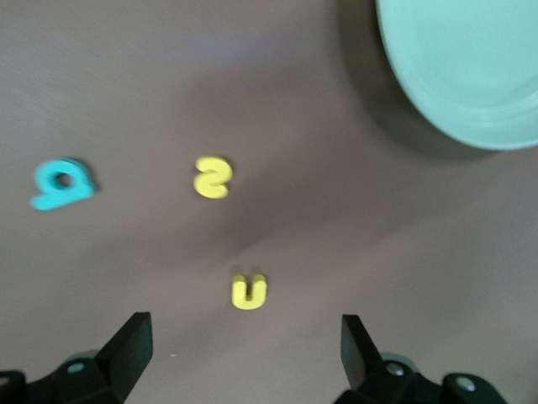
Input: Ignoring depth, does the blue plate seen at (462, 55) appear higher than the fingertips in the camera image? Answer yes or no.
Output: yes
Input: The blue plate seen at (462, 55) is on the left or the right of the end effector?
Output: right
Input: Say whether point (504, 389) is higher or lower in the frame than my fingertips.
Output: lower
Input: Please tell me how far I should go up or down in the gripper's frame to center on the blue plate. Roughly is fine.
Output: up: 15 cm
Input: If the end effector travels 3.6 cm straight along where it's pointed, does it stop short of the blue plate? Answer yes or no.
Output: yes
